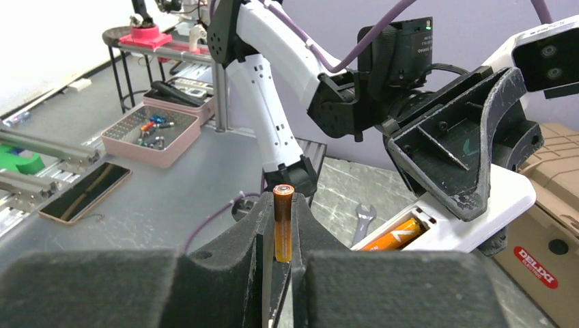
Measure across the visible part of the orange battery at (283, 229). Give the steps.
Physical size ≈ 4.1 cm
Edges: (283, 184), (283, 262)
Apparent size = 262 - 184 = 78 px
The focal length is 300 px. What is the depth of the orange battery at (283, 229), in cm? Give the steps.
Distance = focal length × physical size / apparent size = 300 × 4.1 / 78 = 15.8 cm
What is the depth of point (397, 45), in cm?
26.8
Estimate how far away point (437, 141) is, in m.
0.20
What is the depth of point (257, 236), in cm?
9.1
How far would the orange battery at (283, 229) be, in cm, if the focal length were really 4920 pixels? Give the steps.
Distance = focal length × physical size / apparent size = 4920 × 4.1 / 78 = 258.6 cm
